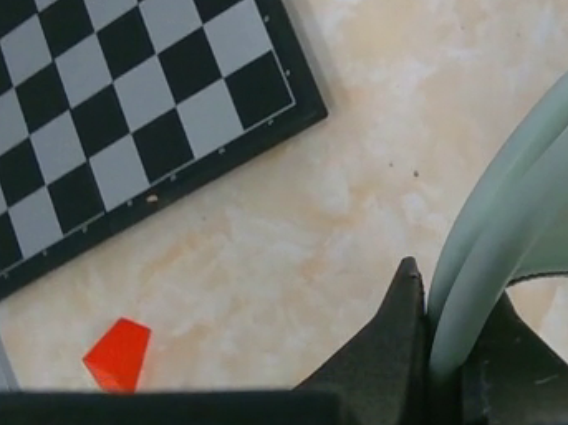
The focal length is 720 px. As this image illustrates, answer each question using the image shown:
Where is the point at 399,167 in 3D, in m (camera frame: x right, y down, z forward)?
(0.065, -0.025, 0.394)

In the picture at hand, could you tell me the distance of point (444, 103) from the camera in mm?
382

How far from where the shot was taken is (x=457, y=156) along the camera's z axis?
37.7 centimetres

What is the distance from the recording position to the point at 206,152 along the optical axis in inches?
17.11

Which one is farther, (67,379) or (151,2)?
(67,379)

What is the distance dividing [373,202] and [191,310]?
13.6cm

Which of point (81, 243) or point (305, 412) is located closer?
point (305, 412)

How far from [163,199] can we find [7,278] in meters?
0.132

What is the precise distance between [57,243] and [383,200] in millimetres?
216

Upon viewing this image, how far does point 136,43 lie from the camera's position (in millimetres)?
463

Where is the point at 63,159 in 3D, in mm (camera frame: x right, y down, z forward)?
(-133, -34, 490)

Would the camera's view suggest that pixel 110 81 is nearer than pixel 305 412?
No

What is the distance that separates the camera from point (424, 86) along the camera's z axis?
0.387 metres

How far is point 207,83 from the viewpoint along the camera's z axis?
43.5 cm

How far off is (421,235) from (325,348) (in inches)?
3.40

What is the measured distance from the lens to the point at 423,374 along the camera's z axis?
0.299ft

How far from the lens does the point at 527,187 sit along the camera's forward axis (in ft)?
0.290

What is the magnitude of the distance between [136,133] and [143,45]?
0.176ft

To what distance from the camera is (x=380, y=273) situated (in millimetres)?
399

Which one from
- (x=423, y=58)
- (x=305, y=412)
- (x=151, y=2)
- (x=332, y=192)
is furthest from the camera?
(x=151, y=2)

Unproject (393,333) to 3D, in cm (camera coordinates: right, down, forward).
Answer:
(1.5, 1.6, 9.5)

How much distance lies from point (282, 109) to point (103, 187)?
13.1 centimetres

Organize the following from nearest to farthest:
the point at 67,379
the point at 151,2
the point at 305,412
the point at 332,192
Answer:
the point at 305,412, the point at 332,192, the point at 151,2, the point at 67,379
